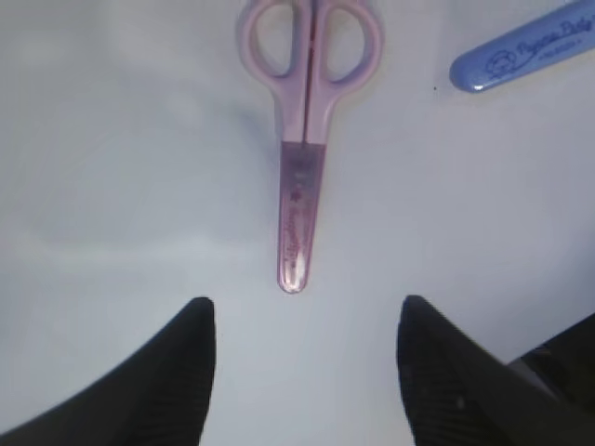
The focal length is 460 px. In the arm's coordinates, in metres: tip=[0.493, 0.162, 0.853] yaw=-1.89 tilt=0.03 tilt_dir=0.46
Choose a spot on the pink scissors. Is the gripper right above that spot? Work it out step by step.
Pink scissors: at (307, 122)
Spot straight below the gripper: (309, 224)
Offset right in the picture ≈ -0.002 m
Offset up in the picture ≈ 0.044 m
Picture right, in the arm's axes = (cos(yaw), sin(yaw)) = (cos(-1.89), sin(-1.89)) = (-0.314, -0.949)
Picture up, in the arm's axes = (-sin(yaw), cos(yaw)) = (0.949, -0.314)
Move = offset right × picture right + offset up × picture up = -0.002 × (-0.314, -0.949) + 0.044 × (0.949, -0.314) = (0.042, -0.012) m
Goal = tip + move = (0.493, 0.162) + (0.042, -0.012) = (0.535, 0.150) m
Distance to move = √(0.042² + (-0.012)²) = 0.044 m
Lined up (within 0.02 m)? 0.044 ≥ 0.02, so no
